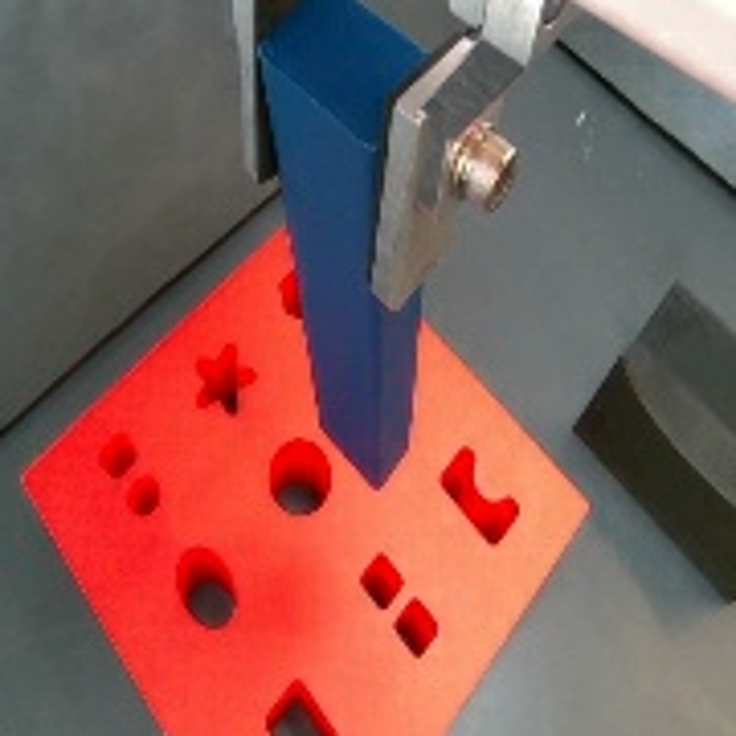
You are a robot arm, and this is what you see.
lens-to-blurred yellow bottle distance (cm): not in view
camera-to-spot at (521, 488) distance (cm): 38
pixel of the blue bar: (349, 255)
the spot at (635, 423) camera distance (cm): 40
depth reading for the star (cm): 40
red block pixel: (280, 582)
